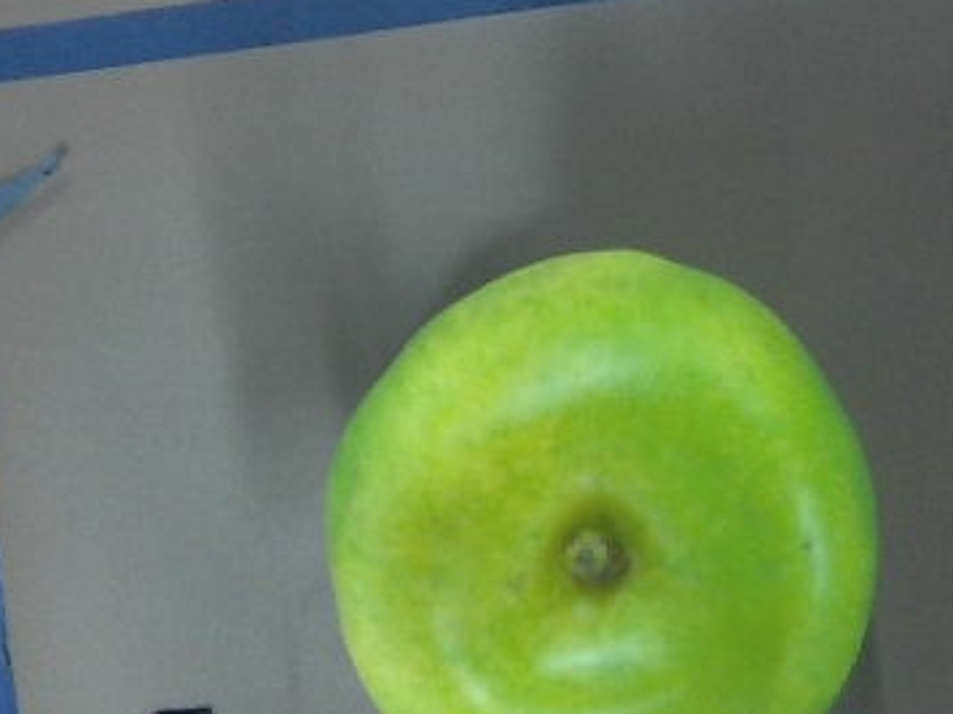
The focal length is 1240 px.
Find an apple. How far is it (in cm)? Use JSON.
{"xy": [602, 535], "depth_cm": 16.9}
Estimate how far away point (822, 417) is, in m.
0.175
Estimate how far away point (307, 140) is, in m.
0.228
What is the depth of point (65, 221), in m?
0.231
